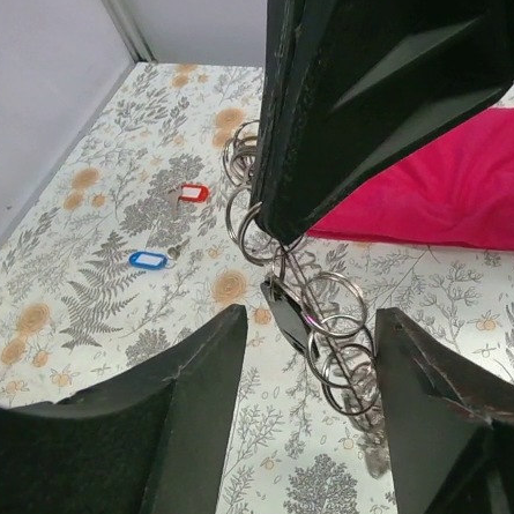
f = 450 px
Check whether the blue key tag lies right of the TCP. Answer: No.
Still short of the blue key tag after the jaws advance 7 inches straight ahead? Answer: Yes.
